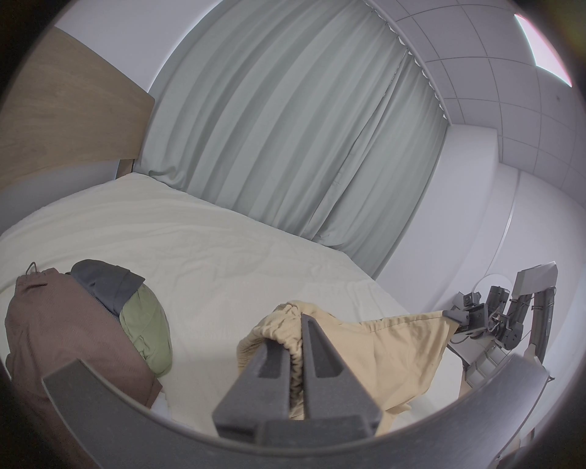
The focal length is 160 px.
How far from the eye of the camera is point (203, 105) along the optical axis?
2.345ft

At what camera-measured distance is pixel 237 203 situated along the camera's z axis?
1116 mm

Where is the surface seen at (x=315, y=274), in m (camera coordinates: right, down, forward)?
(0.115, 0.203, 0.788)

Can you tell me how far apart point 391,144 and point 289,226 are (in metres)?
1.296

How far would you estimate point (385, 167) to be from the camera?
4.482ft

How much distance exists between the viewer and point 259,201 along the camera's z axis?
1.148 meters

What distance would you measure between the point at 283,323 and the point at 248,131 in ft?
3.677

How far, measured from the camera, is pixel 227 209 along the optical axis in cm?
108.6

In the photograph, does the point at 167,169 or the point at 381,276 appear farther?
the point at 381,276

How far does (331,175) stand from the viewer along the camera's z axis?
125.6 centimetres

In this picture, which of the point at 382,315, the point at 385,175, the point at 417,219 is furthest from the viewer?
the point at 417,219

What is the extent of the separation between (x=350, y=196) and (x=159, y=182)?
4.866 ft

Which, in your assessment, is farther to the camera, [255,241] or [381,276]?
[381,276]

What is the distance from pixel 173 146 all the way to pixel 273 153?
664 mm

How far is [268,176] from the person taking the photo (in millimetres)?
1082

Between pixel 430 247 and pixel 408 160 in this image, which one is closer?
pixel 408 160

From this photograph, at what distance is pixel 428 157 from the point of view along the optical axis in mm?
1518

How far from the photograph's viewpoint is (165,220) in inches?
19.73

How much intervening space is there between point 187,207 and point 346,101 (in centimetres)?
139.2

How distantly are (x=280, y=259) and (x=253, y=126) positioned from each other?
85.1 centimetres

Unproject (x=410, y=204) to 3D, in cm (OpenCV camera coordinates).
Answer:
(148.4, -37.7, 168.8)

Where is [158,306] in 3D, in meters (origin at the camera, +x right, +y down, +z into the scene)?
(-0.247, 0.131, 0.219)

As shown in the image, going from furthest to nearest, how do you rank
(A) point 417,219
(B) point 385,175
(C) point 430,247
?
(A) point 417,219, (C) point 430,247, (B) point 385,175
